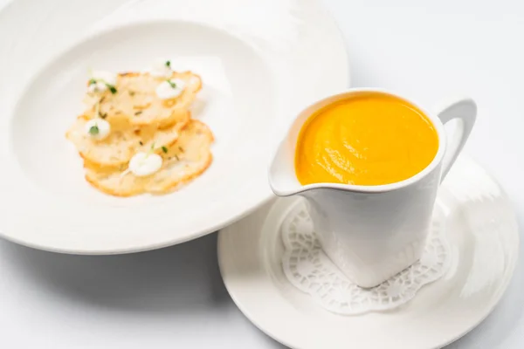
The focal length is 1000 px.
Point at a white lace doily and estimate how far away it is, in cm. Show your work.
Pixel: (343, 290)
Opposite edges: (282, 260), (441, 276)
Apparent size = sqrt((441 - 282)^2 + (276 - 260)^2) = 160 px
Physical size: about 8.8 cm
Distance from the camera = focal length * physical size / apparent size = 1000 * 8.8 / 160 = 55.0 cm
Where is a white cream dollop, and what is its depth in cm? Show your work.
Pixel: (145, 164)
Opposite edges: (128, 167), (161, 160)
Apparent size = sqrt((161 - 128)^2 + (167 - 160)^2) = 34 px
Physical size: about 2.0 cm
Distance from the camera = focal length * physical size / apparent size = 1000 * 2.0 / 34 = 58.8 cm
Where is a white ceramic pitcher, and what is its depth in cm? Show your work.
Pixel: (374, 209)
Opposite edges: (318, 236), (475, 117)
Apparent size = sqrt((475 - 318)^2 + (236 - 117)^2) = 197 px
Physical size: about 9.9 cm
Distance from the camera = focal length * physical size / apparent size = 1000 * 9.9 / 197 = 50.3 cm
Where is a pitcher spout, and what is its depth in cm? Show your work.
Pixel: (284, 171)
Opposite edges: (284, 140), (284, 195)
Apparent size = 195 - 140 = 55 px
Physical size: about 2.8 cm
Distance from the camera = focal length * physical size / apparent size = 1000 * 2.8 / 55 = 50.9 cm
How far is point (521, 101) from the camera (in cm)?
67.4
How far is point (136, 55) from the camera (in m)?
0.712
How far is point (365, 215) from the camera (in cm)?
48.9
